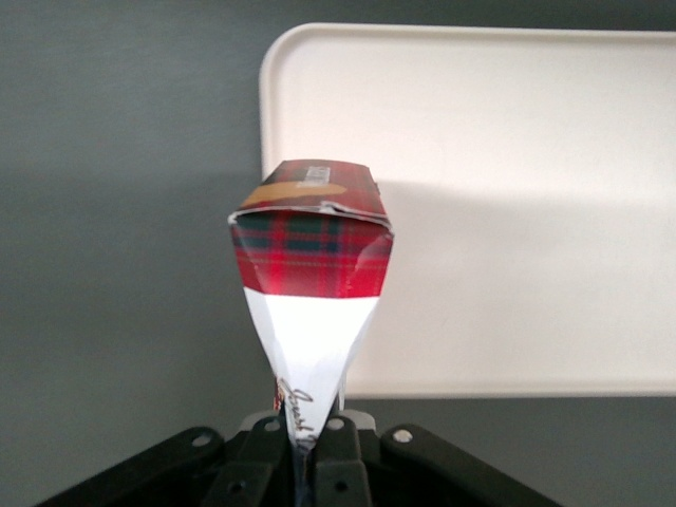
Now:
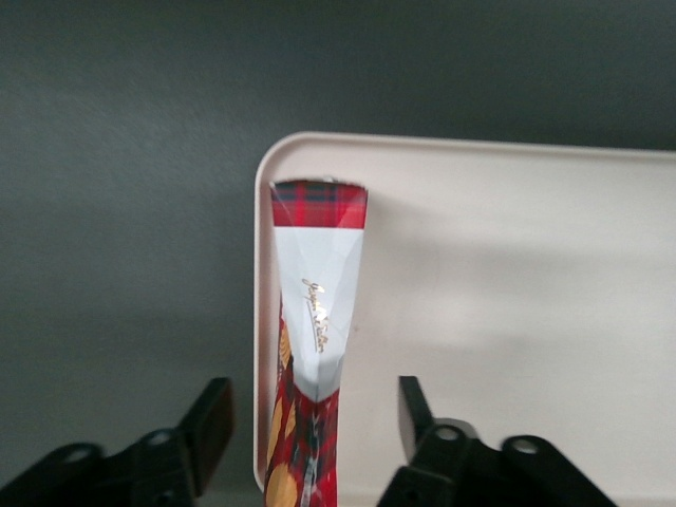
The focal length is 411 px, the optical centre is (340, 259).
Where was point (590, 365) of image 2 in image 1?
[587, 255]
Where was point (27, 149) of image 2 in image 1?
[37, 51]
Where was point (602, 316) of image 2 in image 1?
[600, 207]
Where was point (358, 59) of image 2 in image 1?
out of view
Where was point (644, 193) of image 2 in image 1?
[649, 80]
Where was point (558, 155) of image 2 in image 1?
[563, 43]
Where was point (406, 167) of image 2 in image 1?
[411, 60]
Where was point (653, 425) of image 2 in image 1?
[642, 310]
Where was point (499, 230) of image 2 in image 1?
[502, 123]
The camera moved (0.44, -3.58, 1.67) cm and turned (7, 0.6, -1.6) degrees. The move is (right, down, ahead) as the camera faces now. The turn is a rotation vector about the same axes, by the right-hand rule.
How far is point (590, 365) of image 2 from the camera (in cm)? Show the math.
In image 1: (587, 255)
Lens distortion: small
Without the rotation = (587, 255) rotated by (-7, -0.6, 1.6) degrees = (582, 312)
Parallax in y = 312 - 365 = -53 px
Pixels from centre = 312 - 259 = 53 px
Depth = (focal length × move down - pixels from centre × move ahead) / parallax = (411 × (-3.58) - 53 × 1.67) / (-53) = (-1471.38 - 88.51) / (-53) = -1559.89 / (-53) = 29.4 cm
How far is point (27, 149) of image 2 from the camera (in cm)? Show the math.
In image 1: (37, 51)
Lens distortion: small
Without the rotation = (37, 51) rotated by (-7, -0.6, 1.6) degrees = (52, 102)
Parallax in y = 102 - 149 = -47 px
Pixels from centre = 102 - 259 = -157 px
Depth = (focal length × move down - pixels from centre × move ahead) / parallax = (411 × (-3.58) - (-157) × 1.67) / (-47) = (-1471.38 - (-262.19)) / (-47) = -1209.19 / (-47) = 25.7 cm
